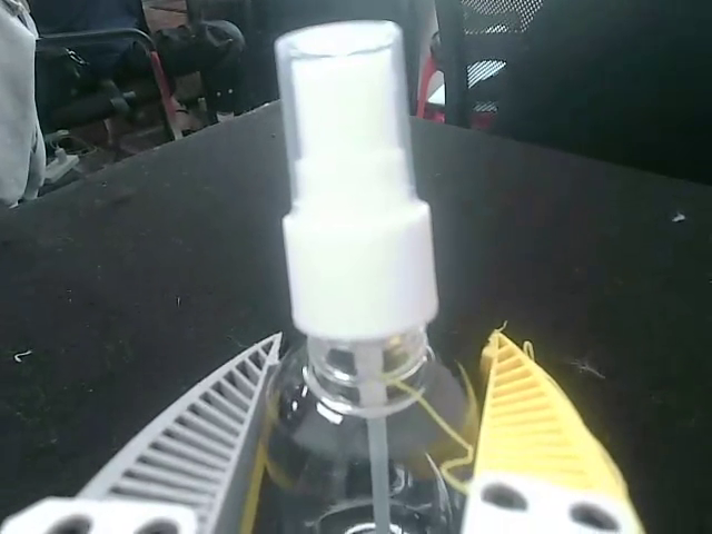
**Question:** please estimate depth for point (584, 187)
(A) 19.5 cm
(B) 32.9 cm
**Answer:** B

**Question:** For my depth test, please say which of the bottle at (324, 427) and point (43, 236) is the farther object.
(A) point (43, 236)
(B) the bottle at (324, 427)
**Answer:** A

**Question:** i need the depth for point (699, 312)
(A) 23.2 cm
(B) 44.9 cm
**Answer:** A

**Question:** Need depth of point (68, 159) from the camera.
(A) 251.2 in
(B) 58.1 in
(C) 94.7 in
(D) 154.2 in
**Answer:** B

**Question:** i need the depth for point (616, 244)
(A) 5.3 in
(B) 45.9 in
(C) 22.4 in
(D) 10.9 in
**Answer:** D

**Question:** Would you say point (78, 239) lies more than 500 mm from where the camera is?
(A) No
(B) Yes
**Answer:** A

